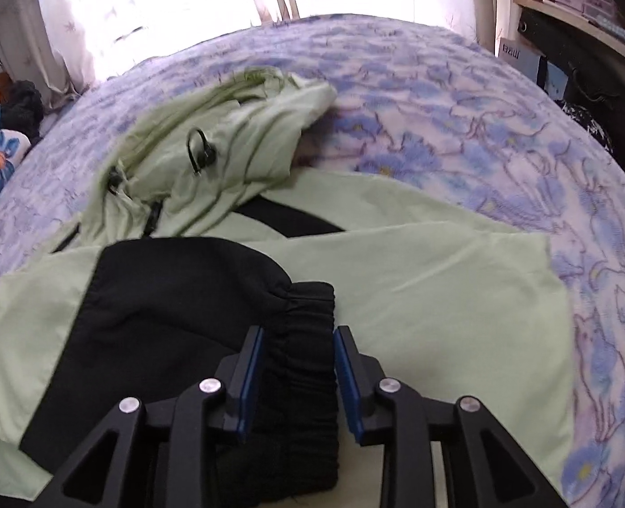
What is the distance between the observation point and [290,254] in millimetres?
174

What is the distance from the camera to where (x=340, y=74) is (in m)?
0.336

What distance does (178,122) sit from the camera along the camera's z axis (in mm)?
276

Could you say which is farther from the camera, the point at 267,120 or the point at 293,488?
the point at 267,120

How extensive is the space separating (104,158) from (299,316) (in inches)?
15.53

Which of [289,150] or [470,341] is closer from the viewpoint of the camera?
[470,341]

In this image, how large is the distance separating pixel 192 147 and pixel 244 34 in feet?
2.512

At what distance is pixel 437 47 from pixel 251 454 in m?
0.667

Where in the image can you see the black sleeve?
[190, 312]

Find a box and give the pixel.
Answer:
[517,55]

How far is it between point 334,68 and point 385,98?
12.4 cm

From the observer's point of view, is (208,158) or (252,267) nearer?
(252,267)

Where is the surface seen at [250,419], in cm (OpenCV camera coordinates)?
(-1.8, 5.1, 7.1)

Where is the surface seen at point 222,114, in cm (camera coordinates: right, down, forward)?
(-10.8, -17.1, 29.0)

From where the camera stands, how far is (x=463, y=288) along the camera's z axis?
0.474 ft

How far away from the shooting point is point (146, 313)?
137mm

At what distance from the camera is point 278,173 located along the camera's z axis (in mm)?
195

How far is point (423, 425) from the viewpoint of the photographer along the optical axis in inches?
2.25

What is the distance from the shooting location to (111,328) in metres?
0.132
